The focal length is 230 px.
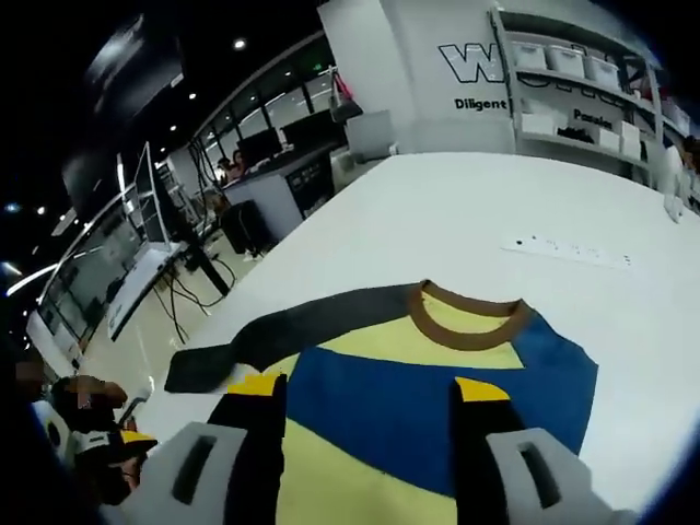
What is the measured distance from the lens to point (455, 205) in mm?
433

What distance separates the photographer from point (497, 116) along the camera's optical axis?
5.224 feet

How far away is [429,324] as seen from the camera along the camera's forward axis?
0.783 feet

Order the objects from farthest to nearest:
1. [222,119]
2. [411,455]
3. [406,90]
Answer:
[222,119] → [406,90] → [411,455]

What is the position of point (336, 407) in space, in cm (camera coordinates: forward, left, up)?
(19.4, 2.6, -12.9)

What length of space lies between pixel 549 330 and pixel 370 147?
2177 mm

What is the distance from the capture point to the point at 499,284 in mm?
254

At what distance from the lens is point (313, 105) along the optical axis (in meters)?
2.686

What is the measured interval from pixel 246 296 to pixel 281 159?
92.48 inches

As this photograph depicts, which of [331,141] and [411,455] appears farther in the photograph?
[331,141]

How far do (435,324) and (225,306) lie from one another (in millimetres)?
368

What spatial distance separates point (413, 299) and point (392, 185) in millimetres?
434

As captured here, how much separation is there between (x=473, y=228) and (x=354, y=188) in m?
0.406

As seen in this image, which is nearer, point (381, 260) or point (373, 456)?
point (373, 456)

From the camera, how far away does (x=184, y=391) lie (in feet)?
0.797

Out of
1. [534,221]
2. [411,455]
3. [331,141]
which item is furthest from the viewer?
[331,141]

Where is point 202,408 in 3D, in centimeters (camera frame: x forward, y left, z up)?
(21.7, 21.8, -18.4)

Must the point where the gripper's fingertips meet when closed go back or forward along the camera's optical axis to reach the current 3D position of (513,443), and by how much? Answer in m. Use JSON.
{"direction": "back", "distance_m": 0.082}

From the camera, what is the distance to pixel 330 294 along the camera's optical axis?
32.7 cm

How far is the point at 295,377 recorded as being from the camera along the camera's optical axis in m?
0.230

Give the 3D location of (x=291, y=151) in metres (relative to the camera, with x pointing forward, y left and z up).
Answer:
(2.490, 0.892, 1.523)

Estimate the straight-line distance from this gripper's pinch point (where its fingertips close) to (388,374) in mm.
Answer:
93

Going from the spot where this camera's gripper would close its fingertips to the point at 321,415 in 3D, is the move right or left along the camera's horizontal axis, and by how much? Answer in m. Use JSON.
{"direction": "left", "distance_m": 0.052}

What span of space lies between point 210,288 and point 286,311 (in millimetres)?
2307

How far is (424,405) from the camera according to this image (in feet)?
0.573

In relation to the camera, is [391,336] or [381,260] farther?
[381,260]

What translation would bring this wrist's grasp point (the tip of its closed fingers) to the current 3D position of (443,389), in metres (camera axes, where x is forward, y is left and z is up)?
(0.053, -0.061, -0.049)
